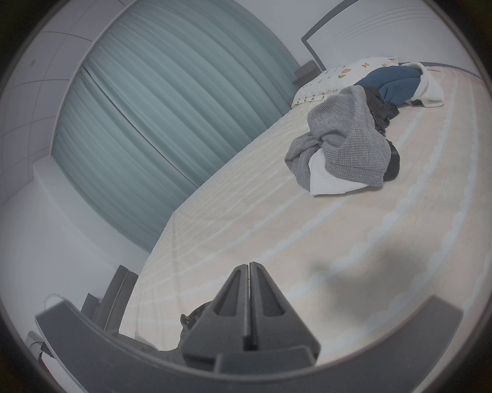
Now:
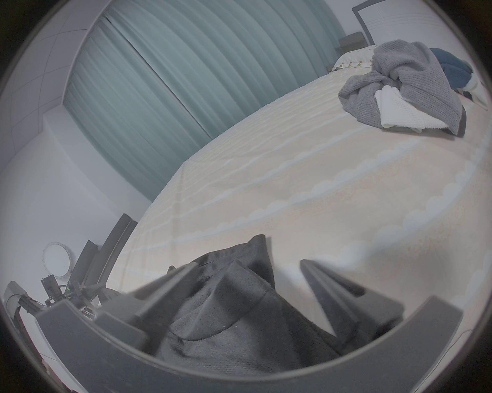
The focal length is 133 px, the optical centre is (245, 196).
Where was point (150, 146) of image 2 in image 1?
[139, 199]
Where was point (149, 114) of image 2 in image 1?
[135, 168]
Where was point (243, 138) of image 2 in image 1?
[221, 196]
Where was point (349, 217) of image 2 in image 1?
[279, 276]
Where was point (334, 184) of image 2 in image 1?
[274, 252]
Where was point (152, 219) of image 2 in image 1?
[153, 274]
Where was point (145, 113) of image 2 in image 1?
[131, 167]
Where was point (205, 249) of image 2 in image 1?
[202, 300]
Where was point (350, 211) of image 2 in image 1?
[280, 272]
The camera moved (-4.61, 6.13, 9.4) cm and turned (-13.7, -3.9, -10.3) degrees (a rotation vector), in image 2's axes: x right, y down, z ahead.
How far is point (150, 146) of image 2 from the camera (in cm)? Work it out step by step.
Match in image 1: (139, 199)
Lens distortion: too large to triangulate
Estimated depth ≈ 142.5 cm
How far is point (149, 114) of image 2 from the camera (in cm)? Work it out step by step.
Match in image 1: (135, 168)
Lens distortion: too large to triangulate
Estimated depth ≈ 113.9 cm
